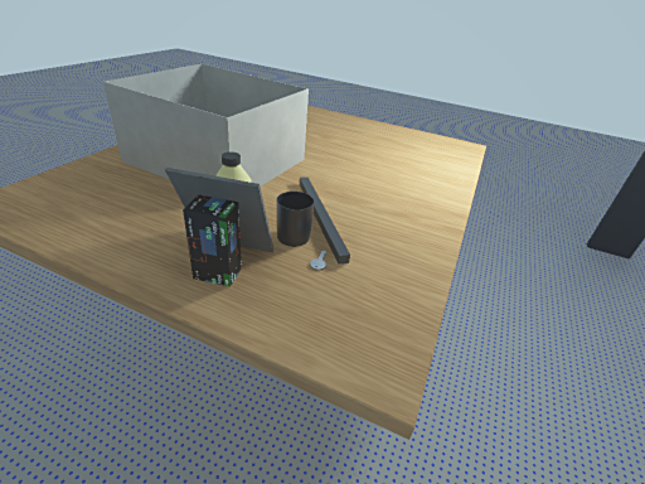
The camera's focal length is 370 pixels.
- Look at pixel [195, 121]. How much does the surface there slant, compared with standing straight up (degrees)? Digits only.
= 0
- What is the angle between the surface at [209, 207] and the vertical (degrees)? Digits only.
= 89
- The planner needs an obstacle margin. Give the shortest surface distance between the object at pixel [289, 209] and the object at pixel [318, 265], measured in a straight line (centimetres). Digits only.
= 4
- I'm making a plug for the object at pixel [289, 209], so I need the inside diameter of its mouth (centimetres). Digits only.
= 6
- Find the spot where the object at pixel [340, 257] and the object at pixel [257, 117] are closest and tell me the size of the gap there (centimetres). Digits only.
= 6
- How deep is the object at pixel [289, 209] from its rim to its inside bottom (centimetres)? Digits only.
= 8
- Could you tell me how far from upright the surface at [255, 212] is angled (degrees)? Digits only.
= 24
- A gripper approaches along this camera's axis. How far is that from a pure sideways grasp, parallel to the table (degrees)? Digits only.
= 36
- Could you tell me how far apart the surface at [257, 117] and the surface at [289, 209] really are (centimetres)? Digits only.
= 24
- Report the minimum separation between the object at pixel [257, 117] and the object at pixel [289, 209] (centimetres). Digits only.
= 14
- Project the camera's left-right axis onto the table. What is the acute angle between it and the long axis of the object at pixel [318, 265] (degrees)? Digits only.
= 82
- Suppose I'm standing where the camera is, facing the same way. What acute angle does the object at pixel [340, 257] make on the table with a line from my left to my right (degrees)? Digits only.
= 74
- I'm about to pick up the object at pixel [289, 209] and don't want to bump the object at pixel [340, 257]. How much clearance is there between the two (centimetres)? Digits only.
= 3
